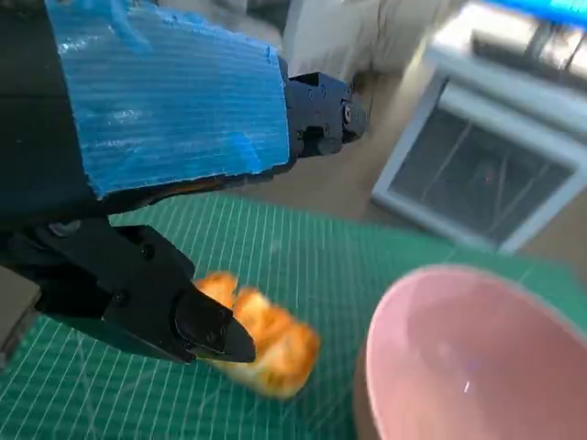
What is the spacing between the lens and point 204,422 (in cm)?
24.8

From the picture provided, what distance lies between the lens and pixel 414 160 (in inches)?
45.31

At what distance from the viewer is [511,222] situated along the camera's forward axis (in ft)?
3.686

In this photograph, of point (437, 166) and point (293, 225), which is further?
point (437, 166)

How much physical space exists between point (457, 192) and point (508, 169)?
163 mm

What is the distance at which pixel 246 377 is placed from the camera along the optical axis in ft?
0.785

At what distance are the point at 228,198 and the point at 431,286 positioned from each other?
0.805ft

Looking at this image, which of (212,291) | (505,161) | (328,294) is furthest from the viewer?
(505,161)

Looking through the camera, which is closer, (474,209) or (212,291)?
(212,291)

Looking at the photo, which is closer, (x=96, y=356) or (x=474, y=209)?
(x=96, y=356)

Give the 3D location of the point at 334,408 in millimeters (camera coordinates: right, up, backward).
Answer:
(33, -145, -279)

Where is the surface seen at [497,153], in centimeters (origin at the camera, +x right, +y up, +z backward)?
(59.9, 20.1, -104.3)

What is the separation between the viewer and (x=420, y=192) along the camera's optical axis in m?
1.206

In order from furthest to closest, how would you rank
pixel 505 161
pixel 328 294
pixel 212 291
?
pixel 505 161, pixel 328 294, pixel 212 291

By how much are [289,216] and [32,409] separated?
28.7 centimetres

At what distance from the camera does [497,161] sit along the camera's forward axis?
1055mm

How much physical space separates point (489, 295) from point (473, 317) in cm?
2.3

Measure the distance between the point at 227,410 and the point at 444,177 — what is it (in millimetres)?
1077

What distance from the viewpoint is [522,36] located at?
102.0cm

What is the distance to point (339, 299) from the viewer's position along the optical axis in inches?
14.16

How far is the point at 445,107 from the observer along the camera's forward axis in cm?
97.1

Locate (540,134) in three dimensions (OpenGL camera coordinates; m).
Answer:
(0.625, 0.222, -0.897)

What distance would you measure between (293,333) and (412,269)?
0.711 ft
